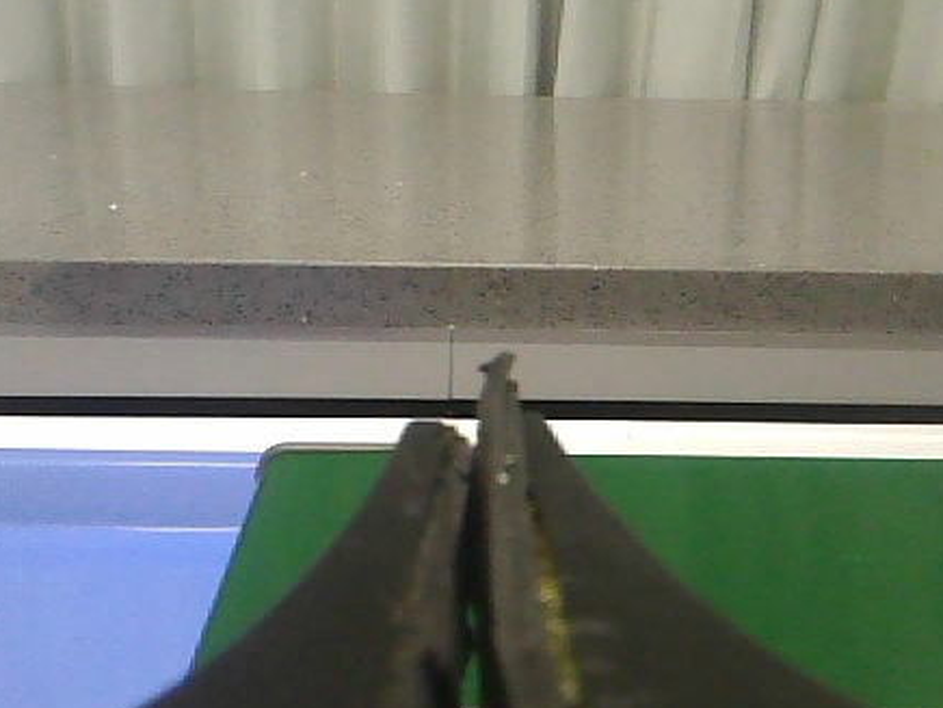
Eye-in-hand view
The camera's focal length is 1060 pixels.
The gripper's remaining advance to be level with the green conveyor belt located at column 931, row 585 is 20 cm.
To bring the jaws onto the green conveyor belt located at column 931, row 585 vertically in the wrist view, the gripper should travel 16 cm down.
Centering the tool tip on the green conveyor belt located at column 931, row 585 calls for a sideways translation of 16 cm right.
